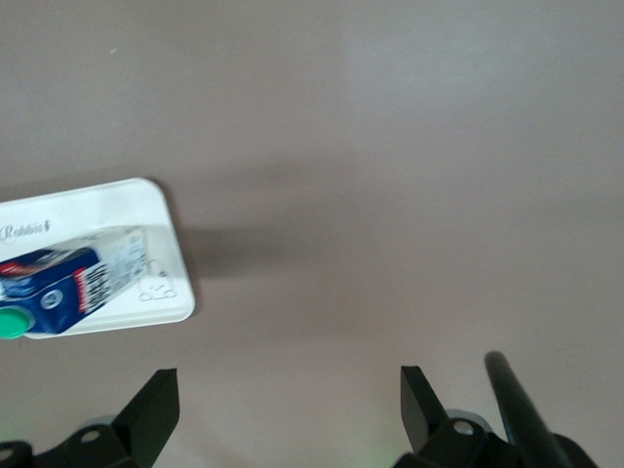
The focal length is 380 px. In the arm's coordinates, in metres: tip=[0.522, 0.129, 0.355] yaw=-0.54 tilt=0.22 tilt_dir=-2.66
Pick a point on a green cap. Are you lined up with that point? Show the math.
Green cap: pixel (16, 322)
Going straight down, the gripper lands at: (333, 201)
Gap right in the image: about -0.284 m
Gap up in the image: about -0.073 m
Image right, in the arm's axes = (cos(yaw), sin(yaw)) = (cos(-0.54), sin(-0.54)) = (0.858, -0.514)
Image up, in the arm's axes = (-sin(yaw), cos(yaw)) = (0.514, 0.858)
Move = gap right * image right + gap up * image up = -0.284 * (0.858, -0.514) + (-0.073) * (0.514, 0.858) = (-0.281, 0.083) m
Goal = tip + move = (0.522, 0.129) + (-0.281, 0.083) = (0.241, 0.212) m
Length of the move = sqrt((-0.281)^2 + 0.083^2) = 0.293 m
Lined up (within 0.02 m)? 0.293 >= 0.02, so no
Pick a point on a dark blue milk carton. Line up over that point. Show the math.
Dark blue milk carton: pixel (55, 285)
Going straight down, the gripper lands at: (333, 201)
Gap right in the image: about -0.262 m
Gap up in the image: about -0.047 m
Image right, in the arm's axes = (cos(yaw), sin(yaw)) = (cos(-0.54), sin(-0.54)) = (0.858, -0.514)
Image up, in the arm's axes = (-sin(yaw), cos(yaw)) = (0.514, 0.858)
Move = gap right * image right + gap up * image up = -0.262 * (0.858, -0.514) + (-0.047) * (0.514, 0.858) = (-0.249, 0.094) m
Goal = tip + move = (0.522, 0.129) + (-0.249, 0.094) = (0.273, 0.223) m
Length of the move = sqrt((-0.249)^2 + 0.094^2) = 0.266 m
Lined up before moving (within 0.02 m)? 0.266 >= 0.02, so no
